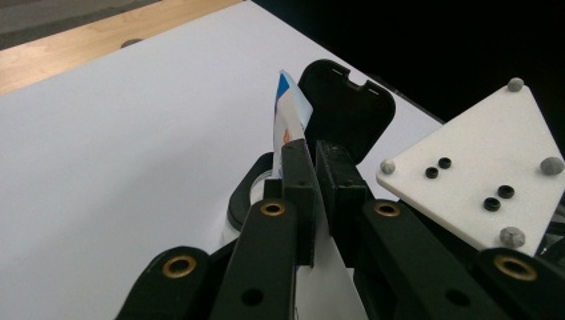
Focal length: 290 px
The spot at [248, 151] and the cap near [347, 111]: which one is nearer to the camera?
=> cap near [347, 111]
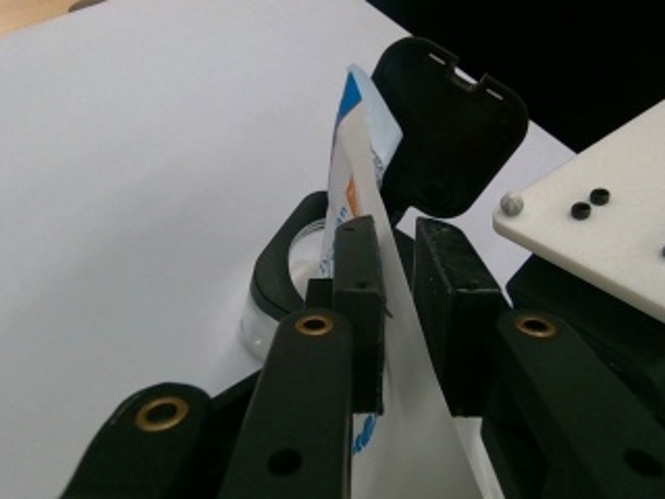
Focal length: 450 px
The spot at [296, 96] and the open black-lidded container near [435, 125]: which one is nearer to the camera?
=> open black-lidded container near [435, 125]
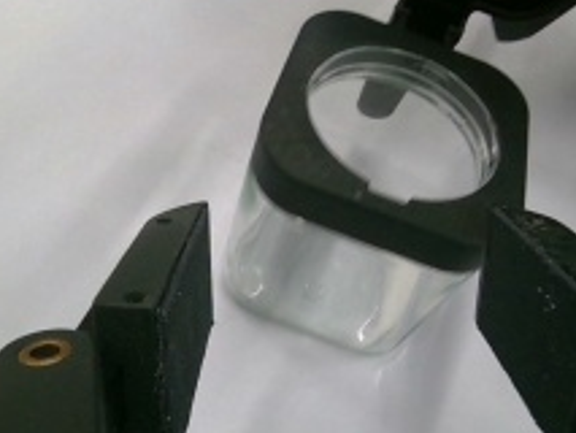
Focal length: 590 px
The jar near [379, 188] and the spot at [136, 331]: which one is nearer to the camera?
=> spot at [136, 331]
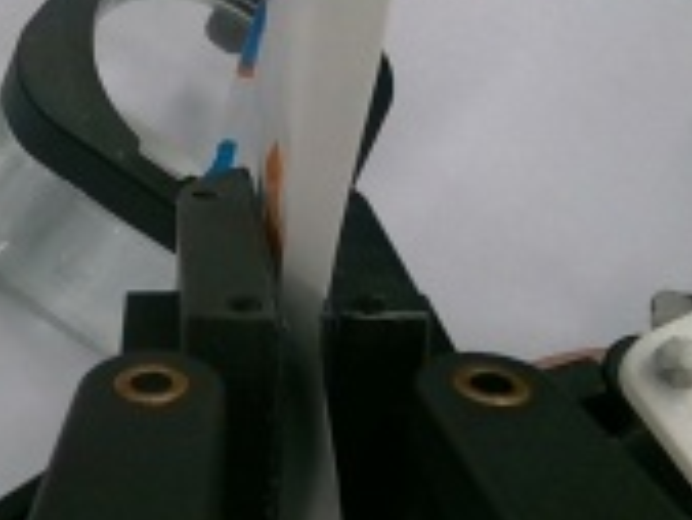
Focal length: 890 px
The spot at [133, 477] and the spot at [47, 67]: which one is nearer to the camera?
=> spot at [133, 477]
